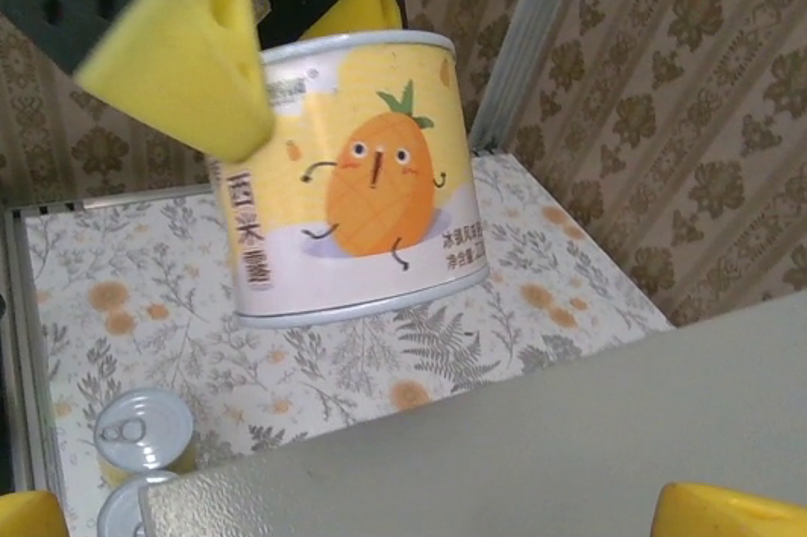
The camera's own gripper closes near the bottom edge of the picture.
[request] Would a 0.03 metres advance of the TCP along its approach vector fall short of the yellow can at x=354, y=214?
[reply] Yes
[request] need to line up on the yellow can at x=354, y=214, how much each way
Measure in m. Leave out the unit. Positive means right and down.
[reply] [-0.001, -0.030]
